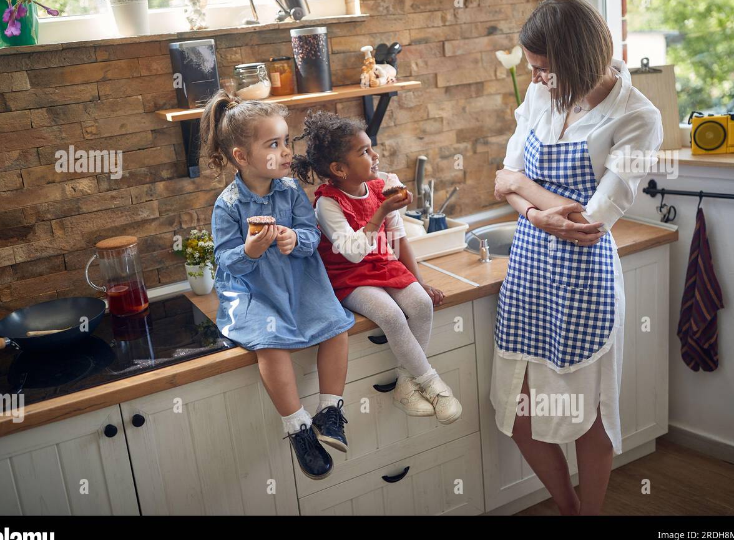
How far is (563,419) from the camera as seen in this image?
2038 mm

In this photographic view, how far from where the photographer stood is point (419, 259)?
2.35 metres

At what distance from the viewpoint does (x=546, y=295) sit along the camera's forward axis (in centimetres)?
198

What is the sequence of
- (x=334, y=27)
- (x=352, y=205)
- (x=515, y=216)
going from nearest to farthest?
1. (x=352, y=205)
2. (x=334, y=27)
3. (x=515, y=216)

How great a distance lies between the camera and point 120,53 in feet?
6.78

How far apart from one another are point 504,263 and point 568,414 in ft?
1.68

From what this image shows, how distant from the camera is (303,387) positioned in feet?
6.21

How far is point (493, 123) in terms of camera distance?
2.77 meters

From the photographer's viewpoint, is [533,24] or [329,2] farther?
[329,2]

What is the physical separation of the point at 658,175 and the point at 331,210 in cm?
124

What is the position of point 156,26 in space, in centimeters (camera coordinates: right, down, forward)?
(-63, -73, 220)

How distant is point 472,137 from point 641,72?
2.03 feet

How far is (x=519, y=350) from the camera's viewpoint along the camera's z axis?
6.78 ft

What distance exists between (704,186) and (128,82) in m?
1.83

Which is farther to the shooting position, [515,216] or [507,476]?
[515,216]

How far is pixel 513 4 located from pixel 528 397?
1476 millimetres

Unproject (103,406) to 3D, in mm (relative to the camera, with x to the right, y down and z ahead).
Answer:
(-587, 303, 1641)

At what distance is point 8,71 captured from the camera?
1.94 m

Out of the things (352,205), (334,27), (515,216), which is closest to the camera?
(352,205)

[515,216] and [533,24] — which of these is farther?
[515,216]

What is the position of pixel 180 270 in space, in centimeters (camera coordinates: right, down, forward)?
(-58, 0, 228)

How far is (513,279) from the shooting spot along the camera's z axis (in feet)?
6.73

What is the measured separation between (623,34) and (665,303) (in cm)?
105
